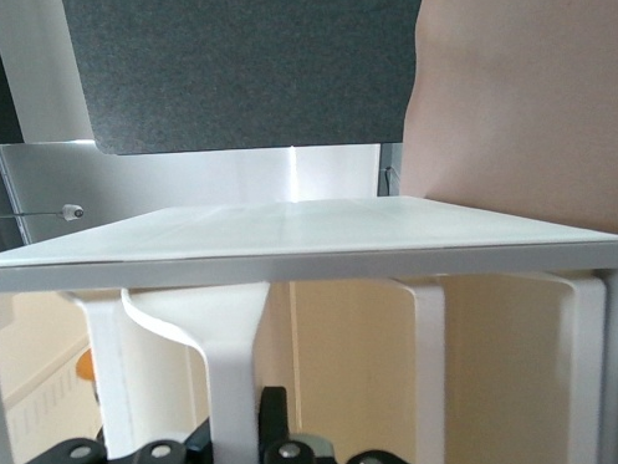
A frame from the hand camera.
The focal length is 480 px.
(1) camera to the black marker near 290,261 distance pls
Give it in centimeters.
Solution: Can't see any black marker
(2) How far away from the viewer does point 544,4 sit (centimeters)?
Solution: 28.3
